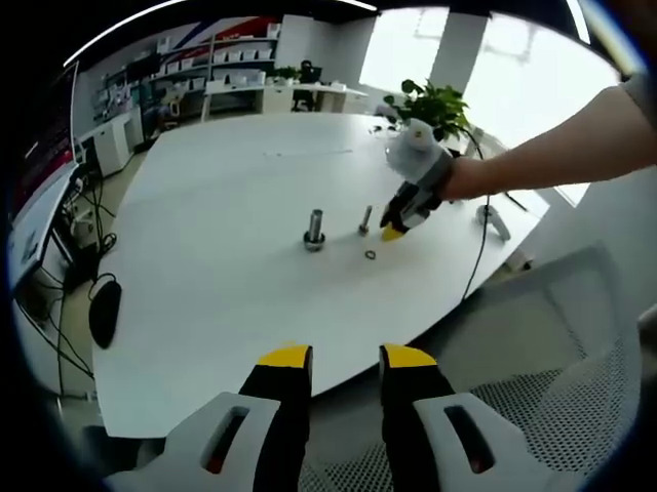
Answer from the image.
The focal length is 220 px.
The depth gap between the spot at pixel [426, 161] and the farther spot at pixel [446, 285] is 115 mm.
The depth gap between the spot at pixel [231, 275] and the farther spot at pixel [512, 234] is 274 mm.
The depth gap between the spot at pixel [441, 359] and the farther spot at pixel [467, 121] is 541 mm.
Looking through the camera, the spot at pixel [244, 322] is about 248 mm away.
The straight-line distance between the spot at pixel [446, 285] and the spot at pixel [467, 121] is 923 mm.
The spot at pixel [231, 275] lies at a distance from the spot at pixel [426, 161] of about 309 mm.
